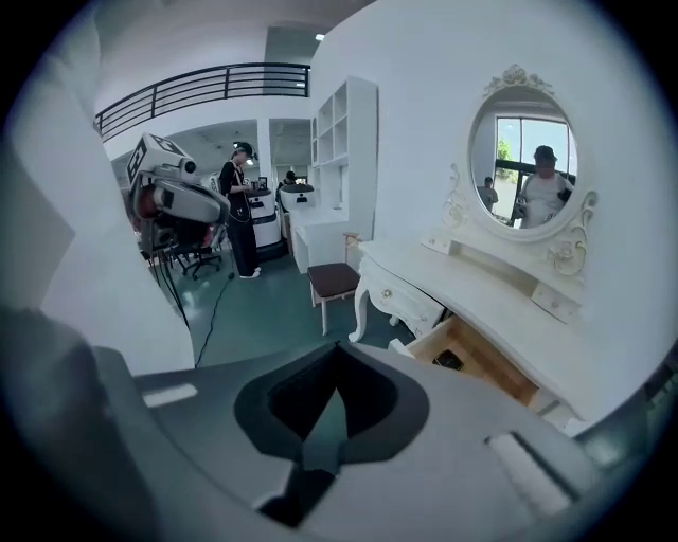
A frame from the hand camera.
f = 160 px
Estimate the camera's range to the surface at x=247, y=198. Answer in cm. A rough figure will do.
approx. 161 cm

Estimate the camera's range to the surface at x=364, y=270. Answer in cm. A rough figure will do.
approx. 70 cm

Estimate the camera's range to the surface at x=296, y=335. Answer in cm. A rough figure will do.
approx. 111 cm

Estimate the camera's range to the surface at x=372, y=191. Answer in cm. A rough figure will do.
approx. 115 cm

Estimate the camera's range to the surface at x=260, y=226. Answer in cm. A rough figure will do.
approx. 193 cm

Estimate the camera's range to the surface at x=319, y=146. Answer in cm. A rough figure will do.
approx. 130 cm

